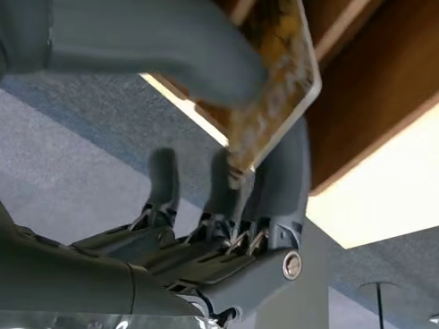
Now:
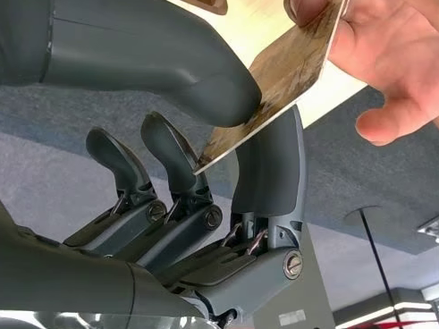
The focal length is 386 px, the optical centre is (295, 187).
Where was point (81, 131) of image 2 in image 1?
[135, 143]
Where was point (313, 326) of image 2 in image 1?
out of view
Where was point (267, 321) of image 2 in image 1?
out of view
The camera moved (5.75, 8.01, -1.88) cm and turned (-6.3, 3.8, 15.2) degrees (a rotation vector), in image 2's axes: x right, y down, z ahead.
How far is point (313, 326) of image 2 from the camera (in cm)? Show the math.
Match in image 1: out of view, so can't triangulate
Depth by eye: about 106.4 cm
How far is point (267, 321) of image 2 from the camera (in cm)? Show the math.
Match in image 1: out of view, so can't triangulate
Depth by eye: about 108.8 cm
